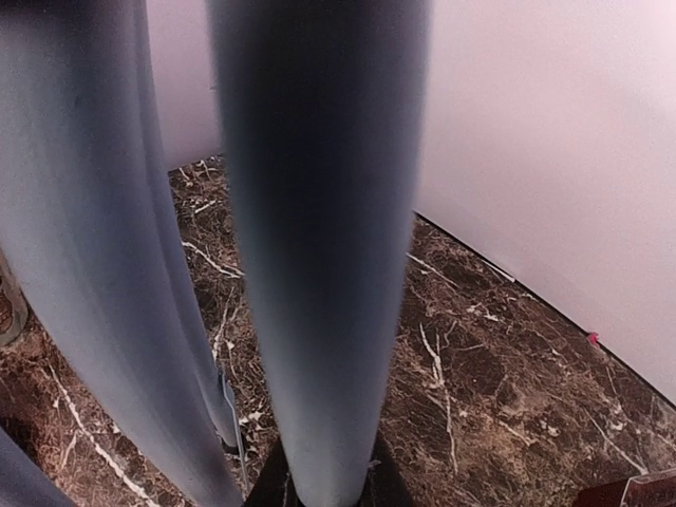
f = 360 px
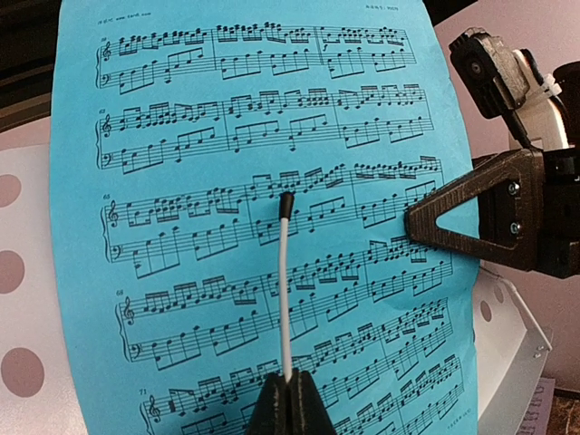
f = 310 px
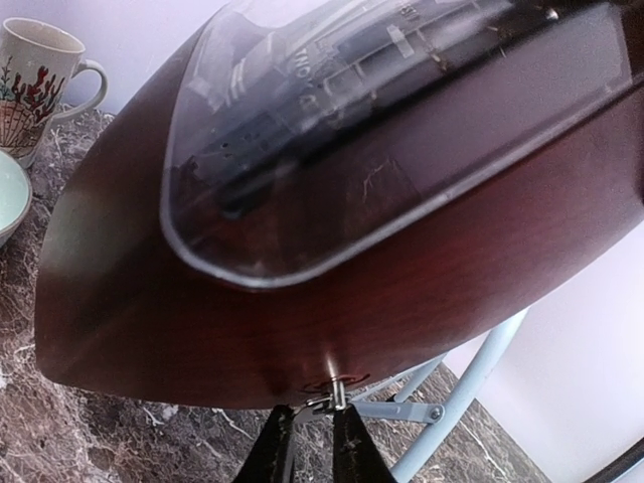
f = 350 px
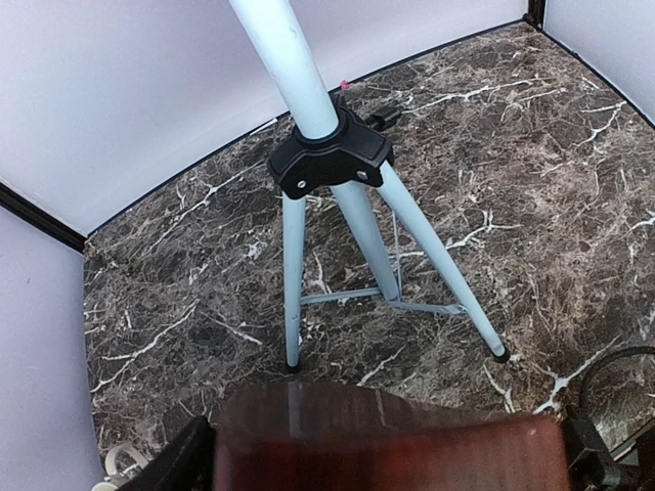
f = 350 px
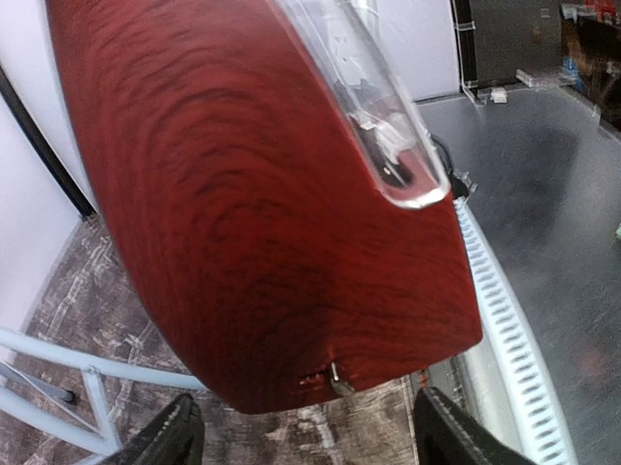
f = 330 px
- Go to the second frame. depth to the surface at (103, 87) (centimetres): 11.2
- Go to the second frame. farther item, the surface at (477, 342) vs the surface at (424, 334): surface at (477, 342)
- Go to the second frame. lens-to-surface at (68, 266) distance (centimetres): 9.9
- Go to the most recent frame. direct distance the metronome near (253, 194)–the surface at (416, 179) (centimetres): 3.9
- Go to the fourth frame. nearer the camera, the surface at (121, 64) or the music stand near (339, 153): music stand near (339, 153)
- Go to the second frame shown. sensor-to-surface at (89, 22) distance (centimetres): 11.1
